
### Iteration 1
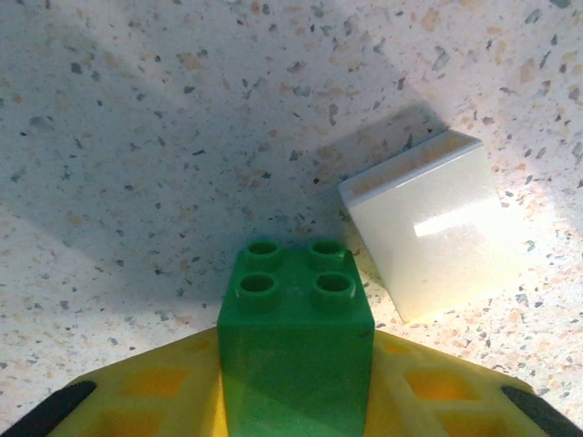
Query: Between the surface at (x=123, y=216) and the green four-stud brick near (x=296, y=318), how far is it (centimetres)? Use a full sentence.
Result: The Euclidean distance from the green four-stud brick near (x=296, y=318) to the surface at (x=123, y=216) measures 5.7 centimeters.
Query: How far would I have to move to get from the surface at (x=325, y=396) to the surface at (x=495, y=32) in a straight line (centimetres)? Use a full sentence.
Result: Between the surface at (x=325, y=396) and the surface at (x=495, y=32), the distance is 9.0 centimeters.

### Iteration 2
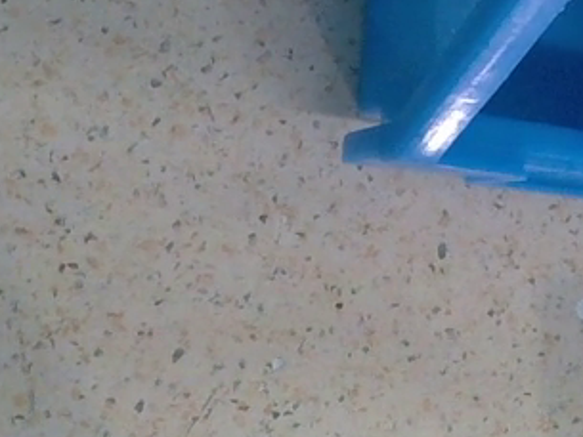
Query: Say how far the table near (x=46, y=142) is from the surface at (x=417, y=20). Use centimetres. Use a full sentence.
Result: In the real scene, the table near (x=46, y=142) and the surface at (x=417, y=20) are separated by 10.9 centimeters, point to point.

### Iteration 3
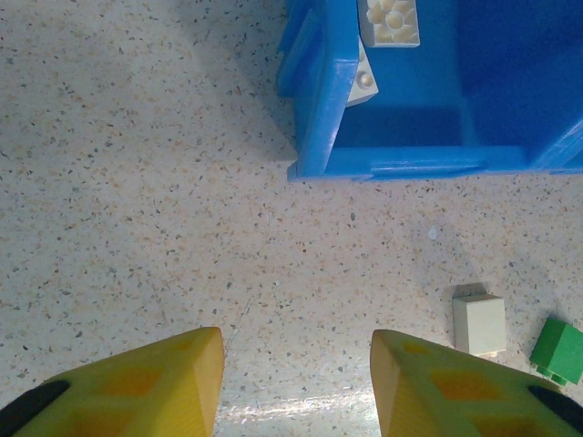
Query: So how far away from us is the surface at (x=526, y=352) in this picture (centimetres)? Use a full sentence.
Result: Along the camera's viewing axis, the surface at (x=526, y=352) is 27.5 centimeters out.
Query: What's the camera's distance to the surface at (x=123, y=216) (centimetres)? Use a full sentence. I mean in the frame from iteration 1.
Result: The surface at (x=123, y=216) appears at a camera distance of 9.6 centimeters.
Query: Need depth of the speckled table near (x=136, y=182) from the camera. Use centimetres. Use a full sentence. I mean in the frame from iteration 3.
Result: Relative to the camera, the speckled table near (x=136, y=182) sits at a depth of 21.6 centimeters.
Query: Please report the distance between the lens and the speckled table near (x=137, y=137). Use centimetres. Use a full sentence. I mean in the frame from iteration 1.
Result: The speckled table near (x=137, y=137) sits 8.8 centimeters from the camera.
